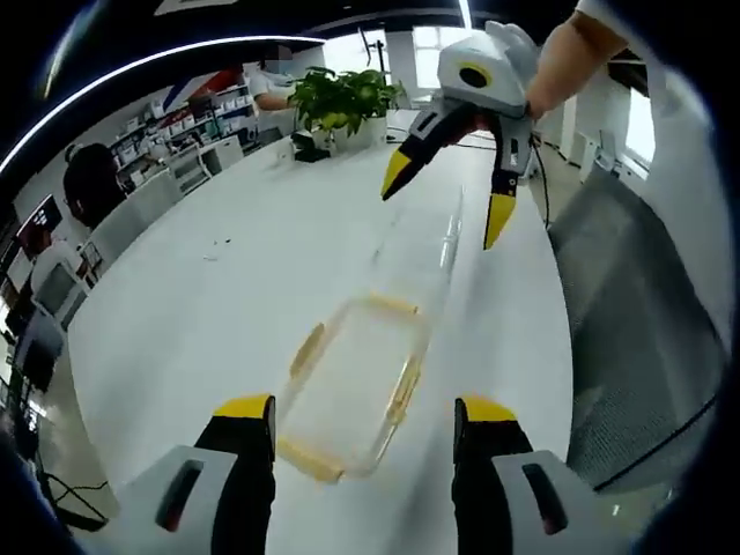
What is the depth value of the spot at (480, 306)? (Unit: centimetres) 26.6
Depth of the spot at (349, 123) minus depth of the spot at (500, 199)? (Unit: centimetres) 45.9
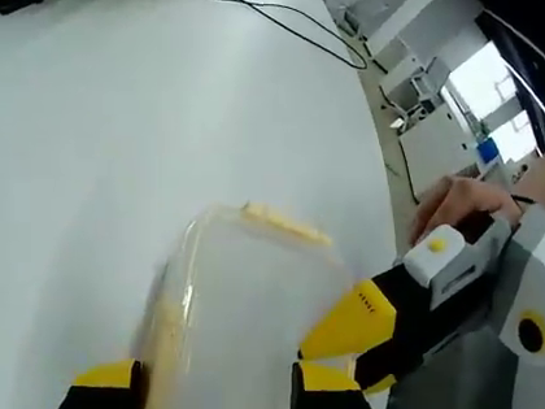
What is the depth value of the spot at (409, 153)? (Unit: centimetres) 254.1
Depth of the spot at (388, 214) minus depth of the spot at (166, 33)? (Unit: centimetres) 7.7
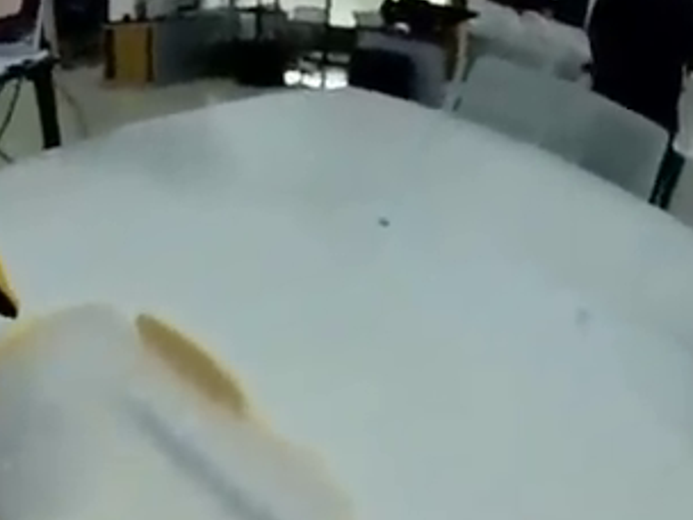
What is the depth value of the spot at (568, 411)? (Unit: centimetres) 29.0
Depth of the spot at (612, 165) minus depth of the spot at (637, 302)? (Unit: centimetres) 40.6
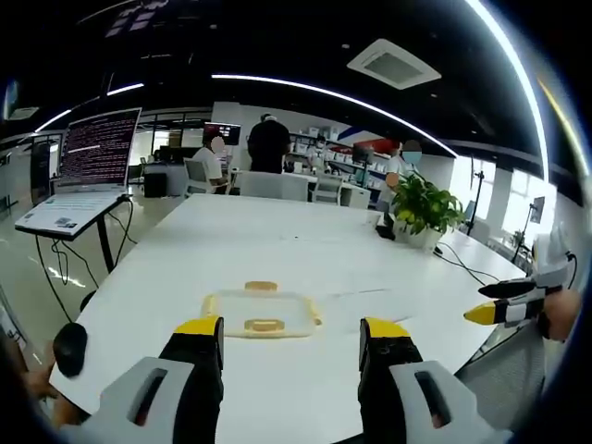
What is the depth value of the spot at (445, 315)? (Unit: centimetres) 33.2
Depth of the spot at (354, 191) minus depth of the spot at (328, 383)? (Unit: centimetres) 312.1
